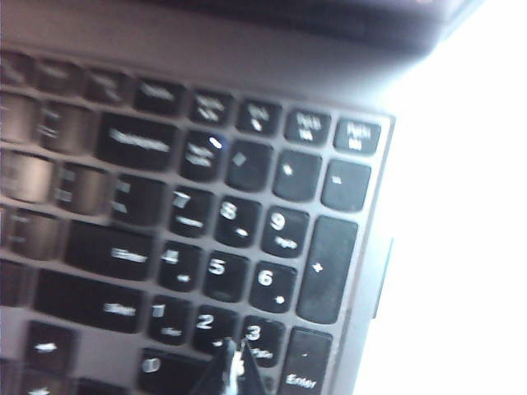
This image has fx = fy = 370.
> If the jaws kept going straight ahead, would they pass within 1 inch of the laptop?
Nope.
